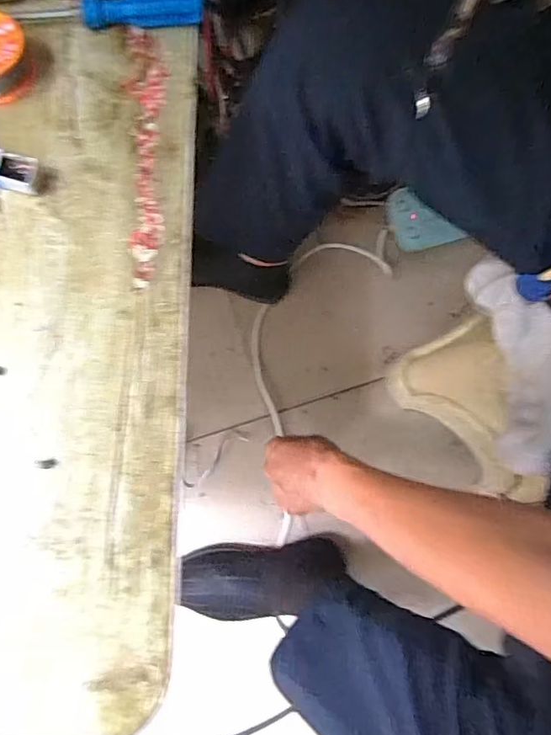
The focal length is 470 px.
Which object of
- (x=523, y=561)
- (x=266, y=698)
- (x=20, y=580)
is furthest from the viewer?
(x=266, y=698)

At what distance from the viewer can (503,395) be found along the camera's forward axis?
0.635m

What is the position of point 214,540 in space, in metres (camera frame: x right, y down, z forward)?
(-0.098, 0.263, 0.738)

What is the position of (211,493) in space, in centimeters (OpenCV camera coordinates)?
(-10.5, 19.6, 74.8)

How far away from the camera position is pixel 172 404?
303mm

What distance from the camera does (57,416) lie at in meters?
0.292

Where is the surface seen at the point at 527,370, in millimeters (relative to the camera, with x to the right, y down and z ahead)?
(271, 0, 562)

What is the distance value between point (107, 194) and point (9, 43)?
120mm

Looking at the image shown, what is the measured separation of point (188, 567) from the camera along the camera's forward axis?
0.684 meters

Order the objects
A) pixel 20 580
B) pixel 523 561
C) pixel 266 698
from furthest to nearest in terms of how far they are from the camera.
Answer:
pixel 266 698
pixel 523 561
pixel 20 580

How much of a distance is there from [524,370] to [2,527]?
53.2cm

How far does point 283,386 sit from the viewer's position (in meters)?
0.800

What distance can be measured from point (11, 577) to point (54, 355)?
0.450ft

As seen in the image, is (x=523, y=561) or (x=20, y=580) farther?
(x=523, y=561)

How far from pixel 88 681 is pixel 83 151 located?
34.3 cm

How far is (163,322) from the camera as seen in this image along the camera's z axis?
31.1cm

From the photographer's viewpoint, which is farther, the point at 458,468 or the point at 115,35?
the point at 458,468

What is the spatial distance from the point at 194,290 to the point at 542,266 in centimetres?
49.6

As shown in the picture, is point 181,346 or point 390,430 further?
point 390,430

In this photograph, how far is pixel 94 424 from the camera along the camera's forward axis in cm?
29.5

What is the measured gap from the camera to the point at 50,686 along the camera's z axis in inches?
10.65

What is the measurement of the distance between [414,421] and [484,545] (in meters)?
0.497

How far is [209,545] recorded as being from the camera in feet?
2.408
